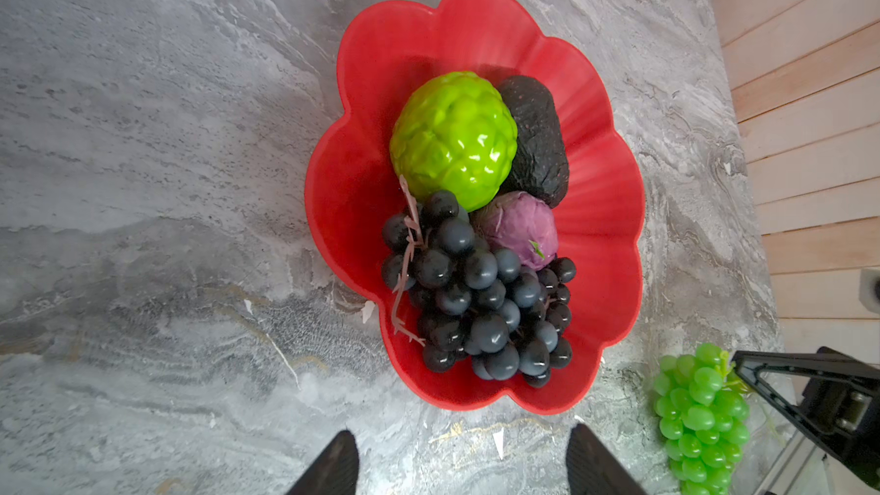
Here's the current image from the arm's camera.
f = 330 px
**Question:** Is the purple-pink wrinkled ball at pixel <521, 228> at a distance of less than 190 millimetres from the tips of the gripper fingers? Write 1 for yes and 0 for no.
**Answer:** 1

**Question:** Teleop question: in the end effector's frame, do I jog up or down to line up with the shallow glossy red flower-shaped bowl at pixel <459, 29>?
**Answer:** up

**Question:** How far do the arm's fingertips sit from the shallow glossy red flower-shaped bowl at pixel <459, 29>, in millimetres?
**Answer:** 221 millimetres

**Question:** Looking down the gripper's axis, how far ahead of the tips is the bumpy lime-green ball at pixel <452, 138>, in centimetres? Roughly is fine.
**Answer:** 11 centimetres

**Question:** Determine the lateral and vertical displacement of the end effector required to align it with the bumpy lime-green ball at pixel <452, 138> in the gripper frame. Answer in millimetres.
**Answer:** 3 millimetres to the left, 63 millimetres up

